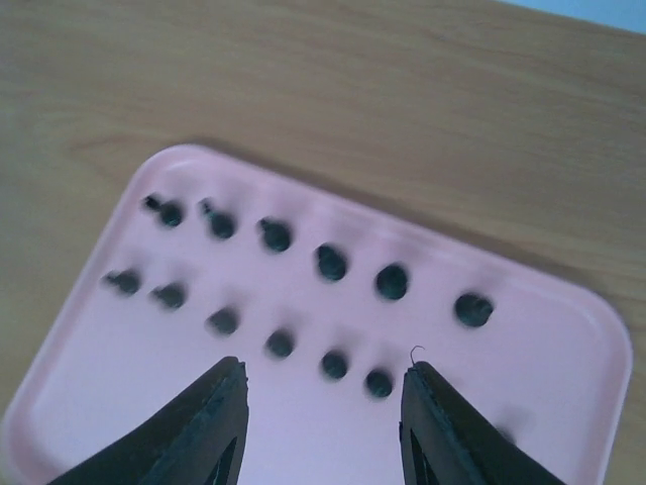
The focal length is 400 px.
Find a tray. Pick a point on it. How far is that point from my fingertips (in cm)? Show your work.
Where the fingertips would meet: at (327, 382), depth ~ 9.5 cm
Tray: at (92, 384), depth ~ 23.8 cm
Forward = object depth - fingertip depth = 23.8 - 9.5 = 14.3 cm
Right of the fingertips ~ -14.2 cm
Down from the fingertips ~ 5.3 cm
Straight-line distance = sqrt(forward**2 + right**2 + down**2) = sqrt(14.3**2 + (-14.2)**2 + 5.3**2) = 20.8 cm
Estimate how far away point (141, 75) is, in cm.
29.1
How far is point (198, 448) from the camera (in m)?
0.067
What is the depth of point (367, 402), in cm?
21.8
